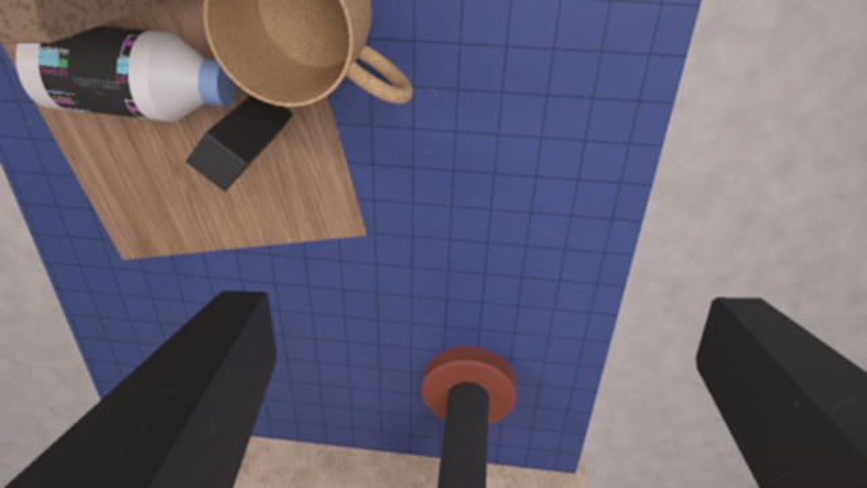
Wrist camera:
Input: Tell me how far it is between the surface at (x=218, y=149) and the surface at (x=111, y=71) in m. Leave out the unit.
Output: 0.094
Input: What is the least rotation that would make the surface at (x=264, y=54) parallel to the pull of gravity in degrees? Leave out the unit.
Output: 5
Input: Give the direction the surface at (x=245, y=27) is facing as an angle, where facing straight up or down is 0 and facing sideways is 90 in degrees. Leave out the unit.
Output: 86
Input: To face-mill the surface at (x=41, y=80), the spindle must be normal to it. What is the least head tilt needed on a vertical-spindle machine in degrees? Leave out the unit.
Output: 2
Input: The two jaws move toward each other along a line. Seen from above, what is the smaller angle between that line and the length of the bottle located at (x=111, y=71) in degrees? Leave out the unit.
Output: 4
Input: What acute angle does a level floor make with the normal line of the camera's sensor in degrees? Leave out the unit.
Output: 57
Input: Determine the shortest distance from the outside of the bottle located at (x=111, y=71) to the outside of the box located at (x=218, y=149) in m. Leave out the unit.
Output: 0.006
